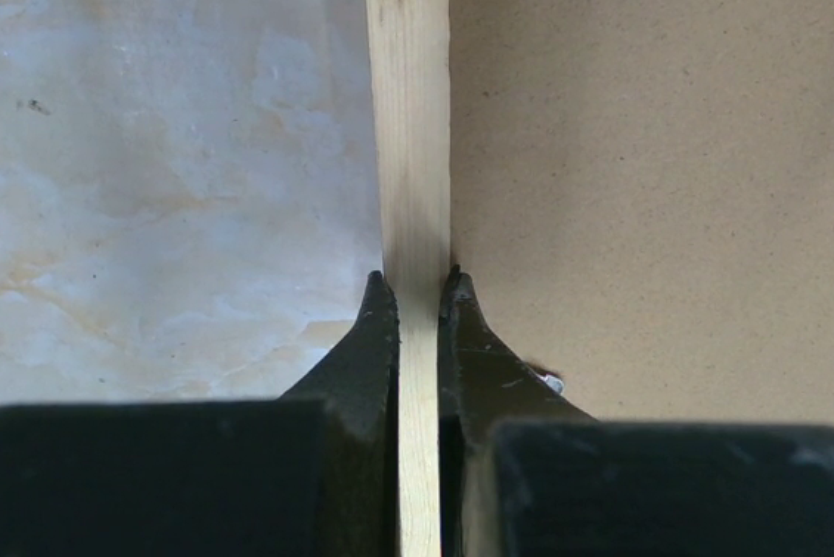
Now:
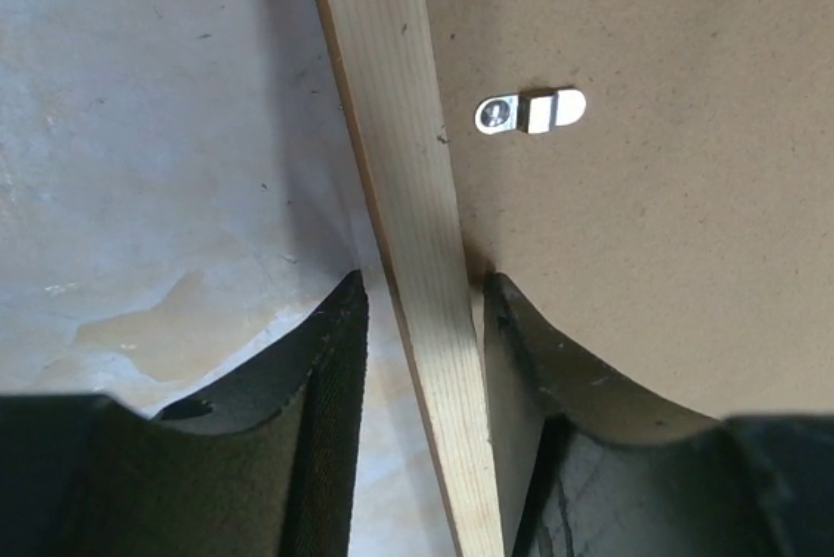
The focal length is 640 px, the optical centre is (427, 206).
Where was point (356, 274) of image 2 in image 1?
on the gripper
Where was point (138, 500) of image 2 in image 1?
on the gripper
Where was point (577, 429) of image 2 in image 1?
on the gripper
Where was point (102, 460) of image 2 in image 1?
on the gripper
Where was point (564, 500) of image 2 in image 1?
on the gripper
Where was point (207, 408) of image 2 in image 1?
on the gripper
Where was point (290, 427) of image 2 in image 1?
on the gripper
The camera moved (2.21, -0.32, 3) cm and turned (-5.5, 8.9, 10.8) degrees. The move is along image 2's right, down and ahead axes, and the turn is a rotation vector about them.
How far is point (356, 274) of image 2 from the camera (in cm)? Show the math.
In image 1: it moves with the camera, so can't triangulate
Depth: about 14.3 cm
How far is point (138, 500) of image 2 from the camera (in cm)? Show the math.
In image 1: it moves with the camera, so can't triangulate
Depth: about 3.4 cm
